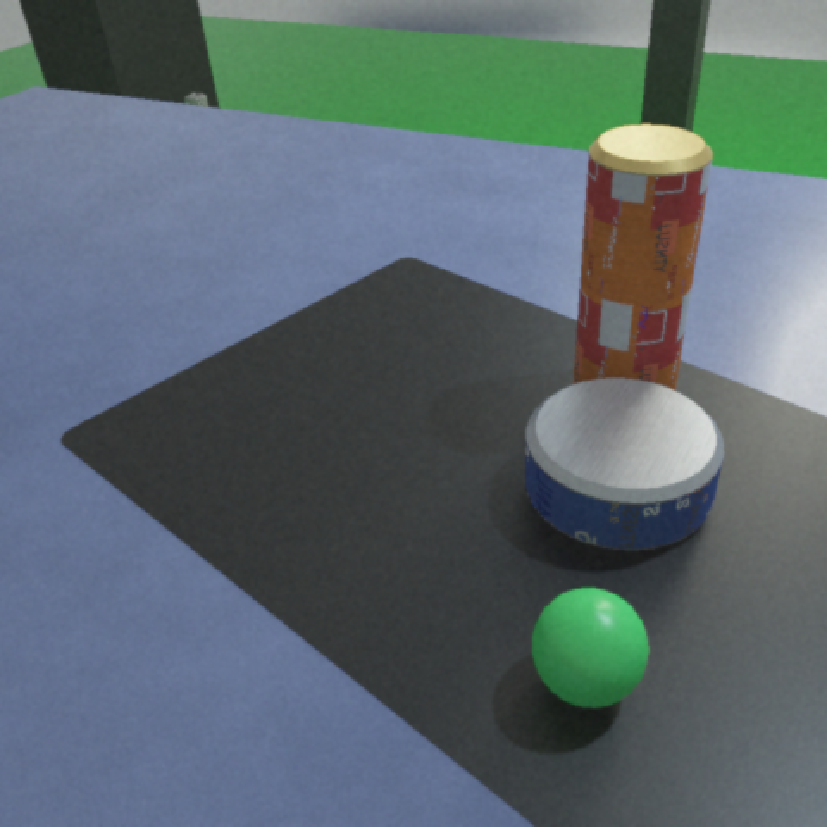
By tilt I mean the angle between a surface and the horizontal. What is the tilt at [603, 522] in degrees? 90
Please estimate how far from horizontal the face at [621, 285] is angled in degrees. 90
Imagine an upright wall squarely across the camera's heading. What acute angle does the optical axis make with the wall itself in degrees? 53
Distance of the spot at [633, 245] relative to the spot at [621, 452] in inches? 3.6
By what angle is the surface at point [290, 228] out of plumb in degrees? 90
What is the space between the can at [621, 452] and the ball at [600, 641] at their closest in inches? 1.7
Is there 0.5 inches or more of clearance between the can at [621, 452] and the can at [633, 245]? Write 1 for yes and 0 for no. 0
